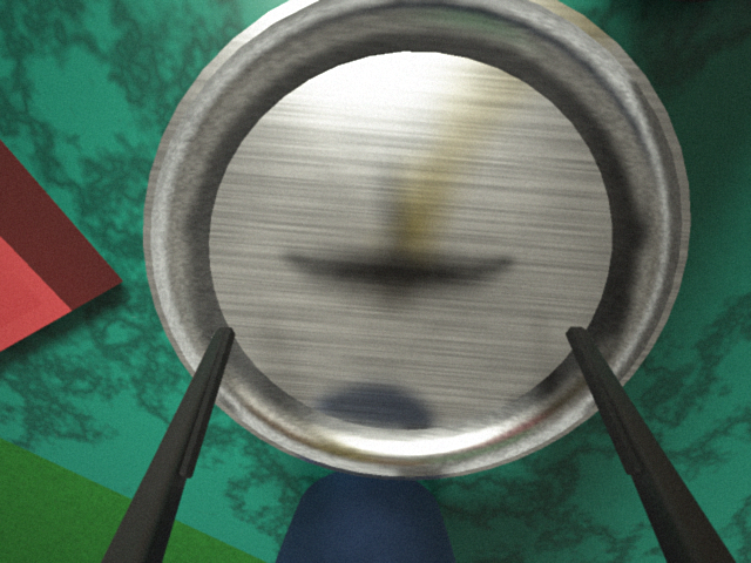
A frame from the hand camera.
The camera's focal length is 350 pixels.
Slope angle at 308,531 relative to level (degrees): 83
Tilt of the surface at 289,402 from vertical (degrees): 66
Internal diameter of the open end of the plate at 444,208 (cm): 19
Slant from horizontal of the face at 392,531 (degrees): 84
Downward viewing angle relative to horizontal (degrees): 67
